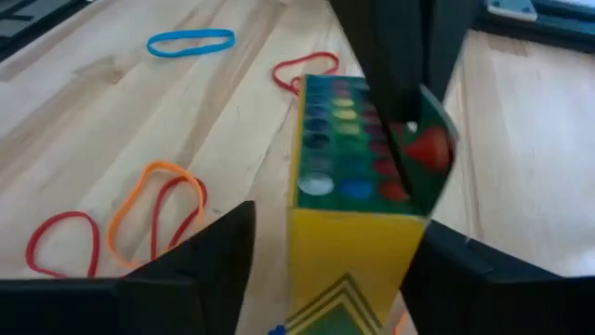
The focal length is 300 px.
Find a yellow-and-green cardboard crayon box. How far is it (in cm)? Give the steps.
Pixel: (356, 215)
Opposite edges: (289, 201), (428, 217)
Size in the image = sqrt((428 - 289)**2 + (217 - 201)**2) = 140 px
True size ~ 2.7 cm
Distance = focal length * true size / size in the image = 300 * 2.7 / 140 = 5.8 cm
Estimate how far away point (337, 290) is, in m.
0.071
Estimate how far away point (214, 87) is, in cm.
24.2
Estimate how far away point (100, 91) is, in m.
0.229
